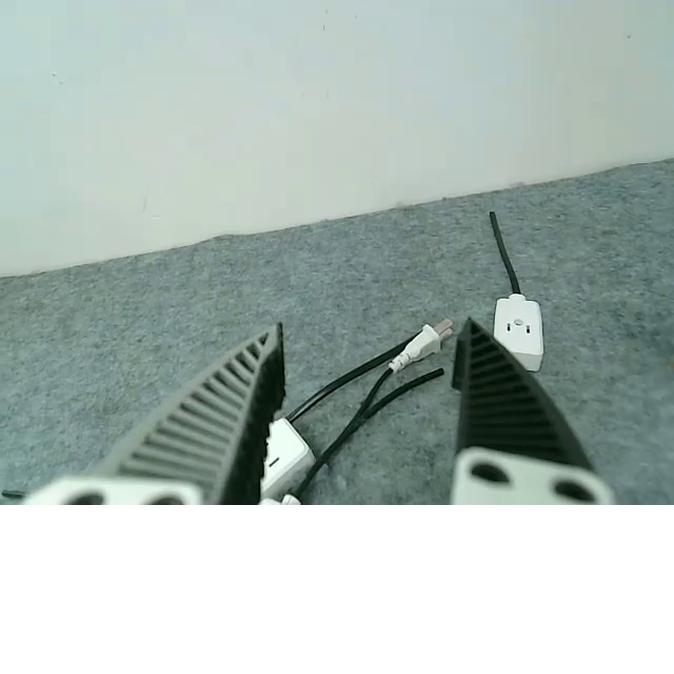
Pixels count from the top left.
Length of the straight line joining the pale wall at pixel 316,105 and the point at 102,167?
0.203 m
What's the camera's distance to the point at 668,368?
0.296 m
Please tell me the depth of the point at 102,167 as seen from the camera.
0.436 m
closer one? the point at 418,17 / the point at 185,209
The point at 418,17
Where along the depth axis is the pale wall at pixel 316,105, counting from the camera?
0.422 m
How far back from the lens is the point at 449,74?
0.417 m
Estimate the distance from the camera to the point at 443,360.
0.328 m
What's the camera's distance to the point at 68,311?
0.432 m
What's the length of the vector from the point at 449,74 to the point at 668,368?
0.281 m
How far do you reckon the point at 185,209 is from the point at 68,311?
0.139 m
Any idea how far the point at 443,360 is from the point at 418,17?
0.273 m
